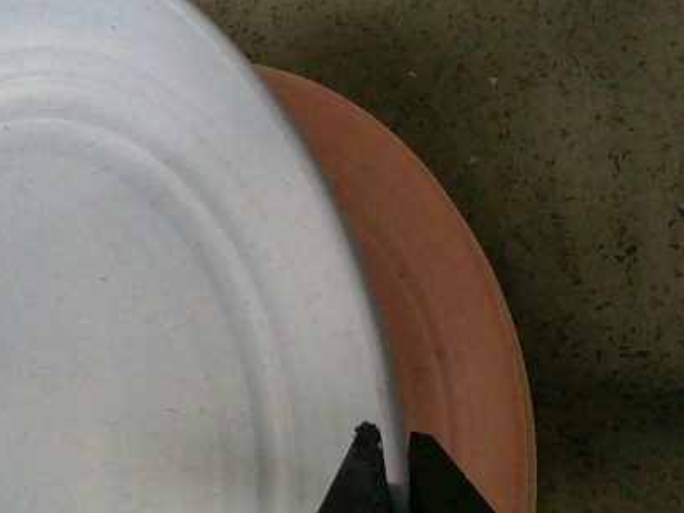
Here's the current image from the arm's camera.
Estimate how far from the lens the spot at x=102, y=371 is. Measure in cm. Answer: 13.6 centimetres.
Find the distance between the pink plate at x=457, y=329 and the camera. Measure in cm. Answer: 15.3 centimetres.
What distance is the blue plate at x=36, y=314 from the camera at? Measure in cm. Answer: 14.4 centimetres.
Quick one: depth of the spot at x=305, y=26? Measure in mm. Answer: 236 millimetres.
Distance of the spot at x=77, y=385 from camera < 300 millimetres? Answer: Yes.
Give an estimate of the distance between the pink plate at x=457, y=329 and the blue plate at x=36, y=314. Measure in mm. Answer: 93 millimetres.
